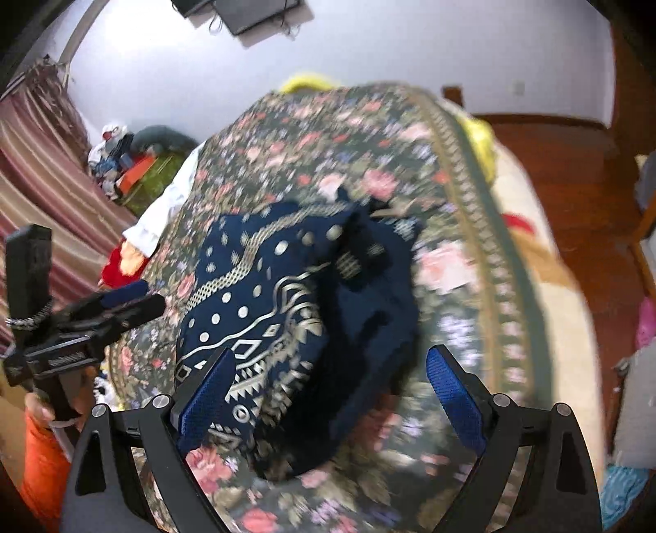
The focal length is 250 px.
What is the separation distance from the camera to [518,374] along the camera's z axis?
145mm

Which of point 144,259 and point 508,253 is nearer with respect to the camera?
point 508,253

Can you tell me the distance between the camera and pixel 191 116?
1.247 meters

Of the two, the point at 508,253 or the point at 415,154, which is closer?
the point at 508,253

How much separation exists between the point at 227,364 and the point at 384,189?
292mm

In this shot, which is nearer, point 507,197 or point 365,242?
point 365,242

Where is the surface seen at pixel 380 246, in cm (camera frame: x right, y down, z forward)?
(4.3, -2.7, 21.6)

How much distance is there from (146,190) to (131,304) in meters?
1.667

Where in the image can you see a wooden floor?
(574,163)

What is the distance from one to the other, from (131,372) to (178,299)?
0.196 metres

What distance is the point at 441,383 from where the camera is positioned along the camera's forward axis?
0.308 ft

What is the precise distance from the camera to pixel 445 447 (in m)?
0.142

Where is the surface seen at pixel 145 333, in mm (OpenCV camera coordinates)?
(-379, 117, 406)

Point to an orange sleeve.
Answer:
(37, 463)

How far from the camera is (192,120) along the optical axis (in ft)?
4.204

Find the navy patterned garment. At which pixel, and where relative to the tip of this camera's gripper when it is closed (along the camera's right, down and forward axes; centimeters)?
(286, 311), offset (-2.8, -1.6, 2.2)

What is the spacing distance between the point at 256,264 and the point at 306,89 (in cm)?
141.9

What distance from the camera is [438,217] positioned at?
0.878 feet

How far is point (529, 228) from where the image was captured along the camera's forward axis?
0.290m

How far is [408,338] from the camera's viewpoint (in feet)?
0.558
